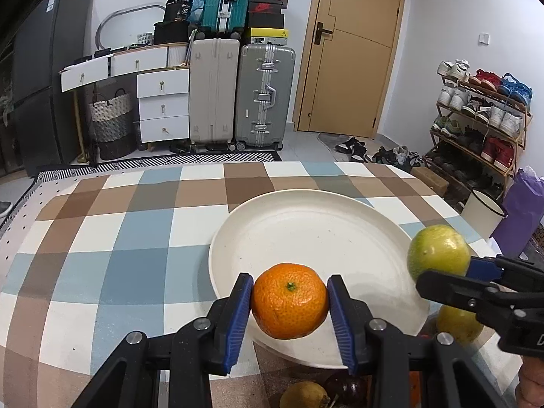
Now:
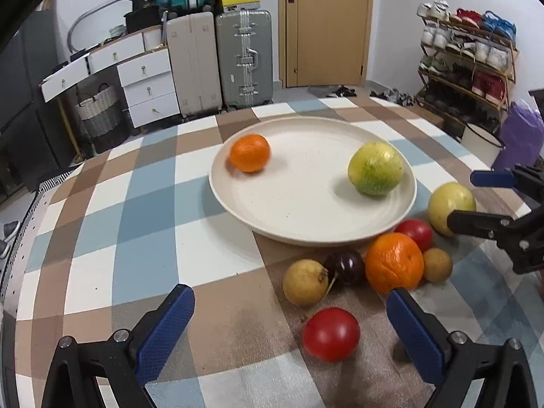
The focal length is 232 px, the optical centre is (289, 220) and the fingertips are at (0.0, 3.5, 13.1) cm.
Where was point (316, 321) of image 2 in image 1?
out of view
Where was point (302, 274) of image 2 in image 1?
[303, 400]
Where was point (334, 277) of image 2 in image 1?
[334, 400]
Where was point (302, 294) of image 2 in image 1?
out of view
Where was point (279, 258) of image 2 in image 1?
[276, 366]
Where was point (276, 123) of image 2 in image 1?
[290, 194]
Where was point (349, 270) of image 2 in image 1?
[350, 393]
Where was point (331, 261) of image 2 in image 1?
[333, 383]
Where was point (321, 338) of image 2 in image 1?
out of view
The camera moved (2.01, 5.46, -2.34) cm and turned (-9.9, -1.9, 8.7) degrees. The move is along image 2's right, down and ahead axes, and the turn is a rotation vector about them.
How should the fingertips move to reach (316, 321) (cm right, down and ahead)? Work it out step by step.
In image 1: out of view, so can't triangulate
Depth by eye ≈ 13.6 cm
Right of the camera ≈ 1.7 cm
Down from the camera ≈ 6.4 cm
Offset = (right, down, depth) − fingertips = (1.7, 6.4, 13.6) − (0.0, 3.5, 13.1) = (1.7, 2.9, 0.5) cm
If I closed now, would that point be between the fingertips? no
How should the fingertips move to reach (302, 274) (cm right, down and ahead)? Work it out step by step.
In image 1: (303, 400)
Lens distortion: too large to triangulate
Depth by eye ≈ 16.0 cm
Right of the camera = (x − centre x) × depth ÷ focal length = (302 − 289) × 16.0 ÷ 232 = 0.9 cm
Down from the camera = (y − centre y) × depth ÷ focal length = (274 − 220) × 16.0 ÷ 232 = 3.7 cm
Offset = (right, down, depth) − fingertips = (0.9, 3.7, 16.0) − (0.0, 3.5, 13.1) = (0.9, 0.2, 2.9) cm
If I closed now, would that point be between the fingertips? no
